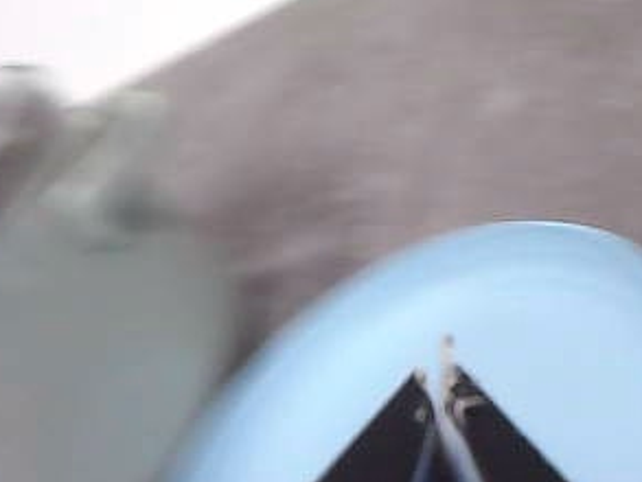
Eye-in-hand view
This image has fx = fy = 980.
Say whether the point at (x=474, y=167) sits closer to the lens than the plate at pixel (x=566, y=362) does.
No
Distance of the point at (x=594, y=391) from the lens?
Roughly 29.9 centimeters
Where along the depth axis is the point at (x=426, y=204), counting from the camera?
Roughly 45.8 centimeters
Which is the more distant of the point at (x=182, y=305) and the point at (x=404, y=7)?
The point at (x=404, y=7)
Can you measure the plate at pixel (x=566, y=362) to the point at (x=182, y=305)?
Roughly 15.4 centimeters
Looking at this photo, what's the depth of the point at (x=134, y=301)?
Roughly 37.5 centimeters
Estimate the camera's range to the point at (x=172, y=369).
Roughly 38.0 centimeters
